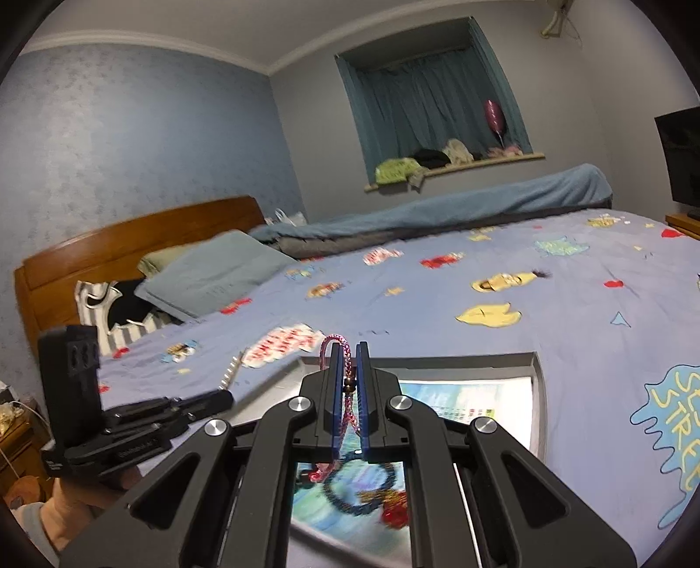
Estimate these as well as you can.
For this image, determine the depth of the spot at (485, 116). Answer in m.
The estimated depth of the spot at (485, 116) from the camera is 2.01 m.
does the spot at (205, 327) sit further than 2 m away from the lens
No
What's the camera's distance to the spot at (362, 107)? Answer in m.
The depth at the spot at (362, 107) is 2.09 m.
Could you estimate how far the spot at (470, 100) is from the camera? Answer in m.
The distance from the camera to the spot at (470, 100) is 2.05 m.
Camera-to-spot at (466, 141) range? Answer in m.
The camera sees the spot at (466, 141) at a depth of 2.25 m.
If I'm looking through this camera, how far away is the spot at (368, 136)? Answer in m.
The estimated depth of the spot at (368, 136) from the camera is 2.15 m.
Tell me how far into the scene the spot at (442, 165) sits, measured from the camera. Answer in m.
The estimated depth of the spot at (442, 165) from the camera is 2.04 m.
